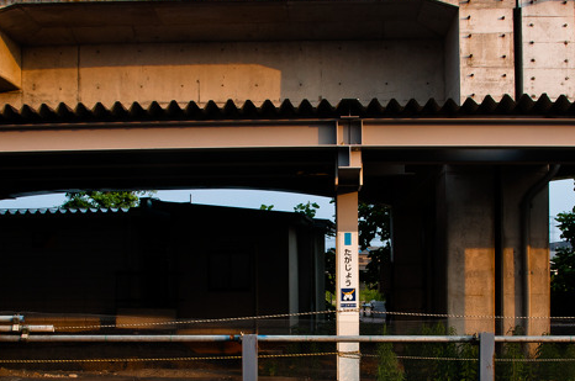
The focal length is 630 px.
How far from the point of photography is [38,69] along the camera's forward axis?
1098 cm

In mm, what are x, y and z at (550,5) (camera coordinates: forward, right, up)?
(9567, 3855, 2663)

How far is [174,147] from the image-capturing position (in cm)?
721

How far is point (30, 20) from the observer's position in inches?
405

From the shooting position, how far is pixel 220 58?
424 inches

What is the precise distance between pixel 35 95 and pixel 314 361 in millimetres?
6756

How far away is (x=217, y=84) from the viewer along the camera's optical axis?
10.7 meters

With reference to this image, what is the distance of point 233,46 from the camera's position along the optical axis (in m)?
10.8

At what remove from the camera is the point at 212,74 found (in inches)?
422

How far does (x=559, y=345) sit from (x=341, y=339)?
4.93 m

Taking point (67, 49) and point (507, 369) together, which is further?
point (67, 49)

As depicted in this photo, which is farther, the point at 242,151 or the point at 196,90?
the point at 196,90

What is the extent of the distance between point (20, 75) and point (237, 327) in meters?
5.64

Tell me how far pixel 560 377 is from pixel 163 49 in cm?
782

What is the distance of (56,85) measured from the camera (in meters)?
10.9

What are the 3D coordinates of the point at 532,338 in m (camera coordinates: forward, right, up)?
(3.24, 1.29, -0.78)

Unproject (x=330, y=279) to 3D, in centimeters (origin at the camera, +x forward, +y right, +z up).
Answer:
(2566, 175, -368)

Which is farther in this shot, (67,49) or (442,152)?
(67,49)

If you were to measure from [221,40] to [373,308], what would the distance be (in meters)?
11.1

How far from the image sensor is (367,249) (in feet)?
84.6

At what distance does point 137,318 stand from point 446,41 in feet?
23.1
